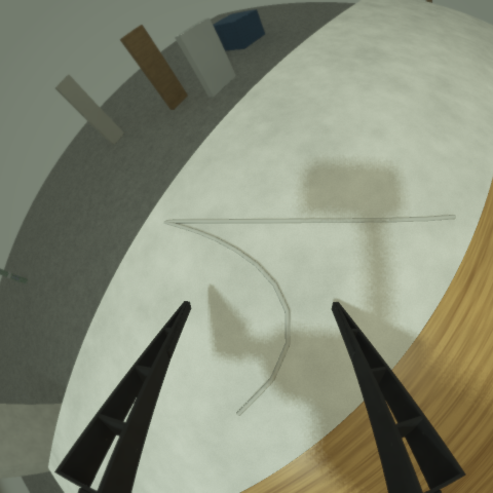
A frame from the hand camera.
The TCP reaches the spot at pixel [217, 220] after a tool-frame translation of 3.6 centimeters to the left, 3.6 centimeters up and 6.5 centimeters forward.
In the gripper's own frame, the spot at pixel [294, 61]'s up/down displacement from the approach line is 23.3 centimeters up.
The end effector points straight at the spot at pixel [221, 190] after shifting 3.5 centimeters to the left and 5.6 centimeters up.
The depth of the spot at pixel [294, 61] is 26.1 centimeters.
The distance from the camera to the spot at pixel [221, 190] comes out to 20.1 centimeters.
Laterally, the spot at pixel [294, 61] lies away from the gripper tips by 4.6 centimeters to the right.
